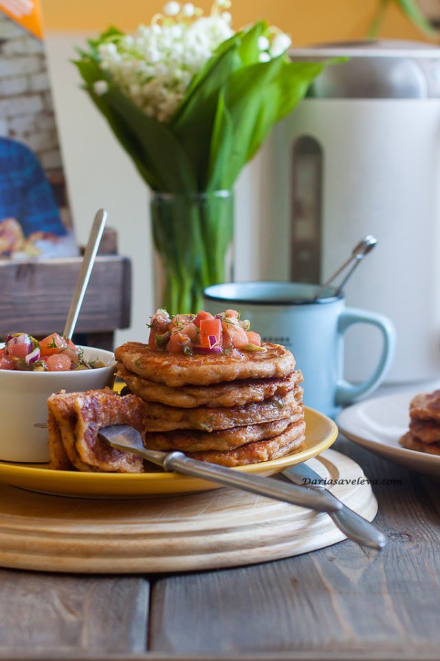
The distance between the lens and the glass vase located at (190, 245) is 1005mm.
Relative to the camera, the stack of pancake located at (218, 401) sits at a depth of 671mm.
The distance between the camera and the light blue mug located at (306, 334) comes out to 859mm.
